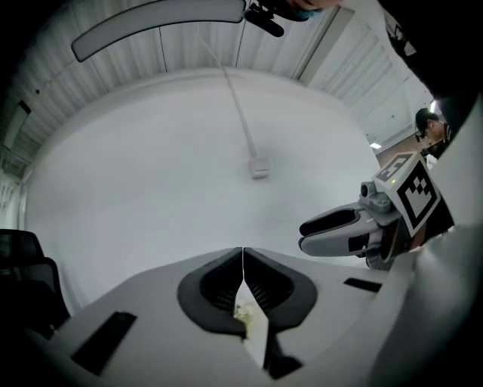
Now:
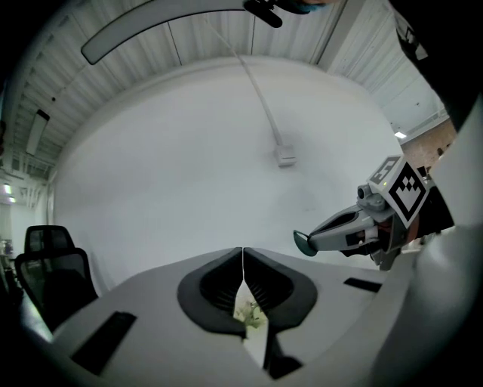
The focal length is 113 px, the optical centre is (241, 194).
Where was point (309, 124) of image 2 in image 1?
[284, 137]
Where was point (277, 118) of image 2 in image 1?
[253, 130]
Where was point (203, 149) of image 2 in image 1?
[176, 158]
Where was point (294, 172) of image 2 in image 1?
[268, 184]
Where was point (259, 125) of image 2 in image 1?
[235, 136]
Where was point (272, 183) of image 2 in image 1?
[245, 195]
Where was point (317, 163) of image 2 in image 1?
[291, 175]
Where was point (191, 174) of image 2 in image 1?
[162, 183]
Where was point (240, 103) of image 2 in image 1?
[218, 114]
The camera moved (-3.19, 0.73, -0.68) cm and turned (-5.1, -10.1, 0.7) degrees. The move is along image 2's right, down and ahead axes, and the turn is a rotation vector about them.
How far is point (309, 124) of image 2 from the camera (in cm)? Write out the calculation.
Match in image 1: (284, 137)
Lens distortion: too large to triangulate
Depth by eye ≈ 54.3 cm
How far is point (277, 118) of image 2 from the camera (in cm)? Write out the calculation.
Match in image 1: (253, 130)
Lens distortion: too large to triangulate
Depth by eye ≈ 54.1 cm
